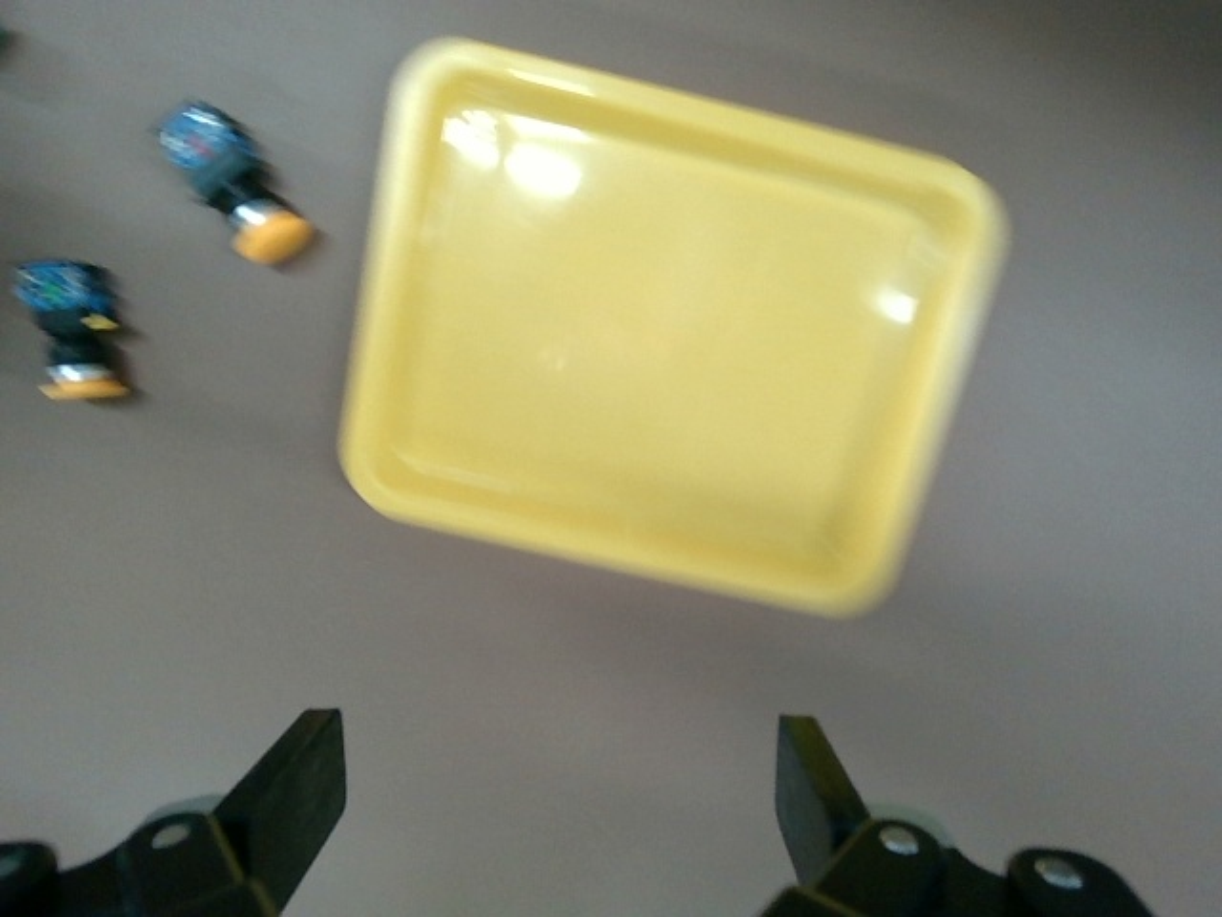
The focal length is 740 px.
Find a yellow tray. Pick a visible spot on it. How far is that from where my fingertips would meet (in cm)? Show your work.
Where the fingertips would meet: pixel (567, 730), depth ≈ 16.4 cm
Yellow tray: pixel (669, 323), depth ≈ 43.4 cm
Forward = object depth - fingertip depth = 43.4 - 16.4 = 27.0 cm
Right of the fingertips ≈ 4.2 cm
Down from the fingertips ≈ -14.0 cm
Total distance = sqrt(forward^2 + right^2 + down^2) = sqrt(27.0^2 + 4.2^2 + (-14.0)^2) = 30.7 cm
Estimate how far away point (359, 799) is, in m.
0.497
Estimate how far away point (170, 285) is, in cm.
43.2
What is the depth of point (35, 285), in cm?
40.3
